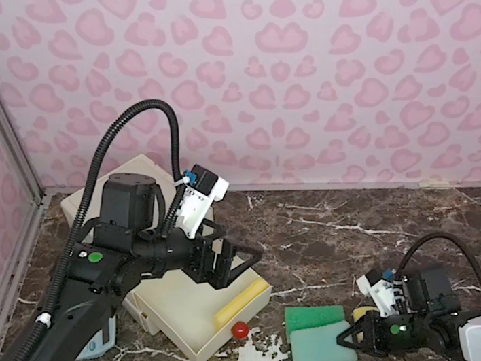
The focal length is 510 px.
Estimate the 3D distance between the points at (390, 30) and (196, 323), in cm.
66.8
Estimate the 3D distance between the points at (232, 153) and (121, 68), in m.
0.311
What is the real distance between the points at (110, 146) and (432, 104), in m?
0.813
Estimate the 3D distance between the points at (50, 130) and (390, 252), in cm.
80.5
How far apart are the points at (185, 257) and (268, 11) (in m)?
0.536
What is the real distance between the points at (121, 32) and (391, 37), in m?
0.521
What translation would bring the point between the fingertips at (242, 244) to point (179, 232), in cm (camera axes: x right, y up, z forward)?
-8.2, 1.8, -7.5
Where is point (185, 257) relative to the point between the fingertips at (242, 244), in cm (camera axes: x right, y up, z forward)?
-7.4, -1.5, -8.6
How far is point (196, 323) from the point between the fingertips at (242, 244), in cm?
23.8
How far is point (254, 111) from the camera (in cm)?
111.7
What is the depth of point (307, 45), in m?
1.001
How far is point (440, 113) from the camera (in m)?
1.120
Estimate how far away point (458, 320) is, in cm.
68.6
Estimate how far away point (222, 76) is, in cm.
105.2
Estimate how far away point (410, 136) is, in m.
1.168
